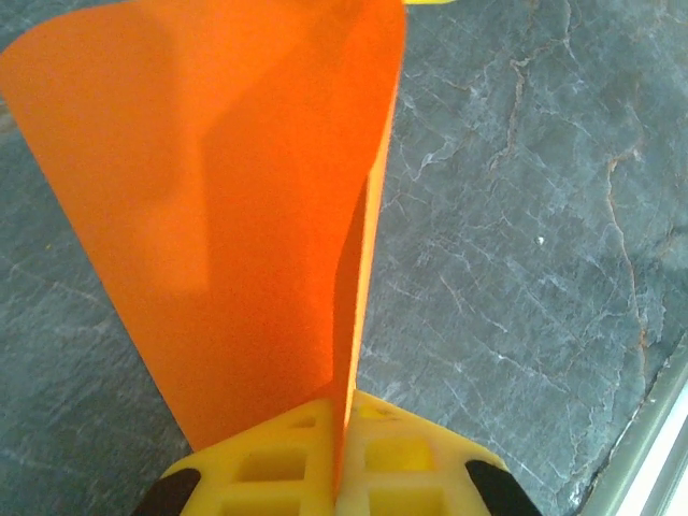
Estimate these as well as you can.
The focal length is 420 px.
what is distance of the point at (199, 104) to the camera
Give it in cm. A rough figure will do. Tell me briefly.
The distance between the lens and the point at (199, 104) is 11 centimeters.

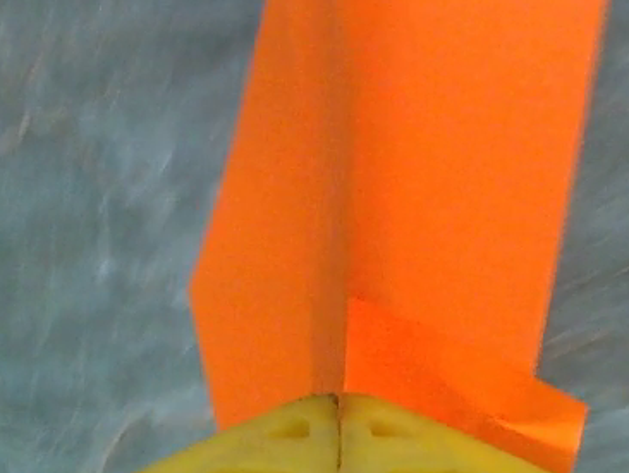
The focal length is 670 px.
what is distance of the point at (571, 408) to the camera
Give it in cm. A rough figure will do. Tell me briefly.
The distance between the lens and the point at (571, 408) is 16 centimeters.

